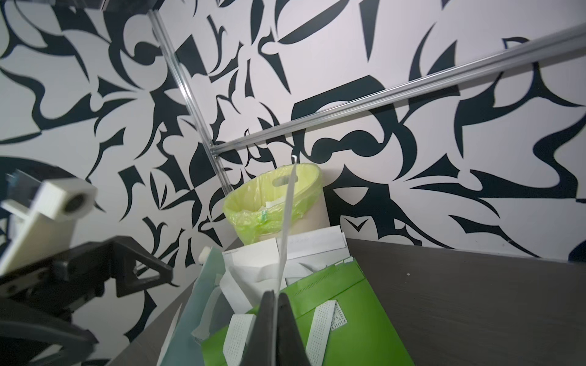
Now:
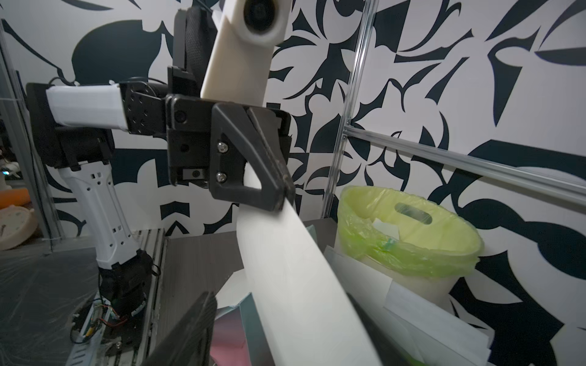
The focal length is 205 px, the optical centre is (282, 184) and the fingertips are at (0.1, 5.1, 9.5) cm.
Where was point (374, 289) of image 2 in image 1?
[266, 254]
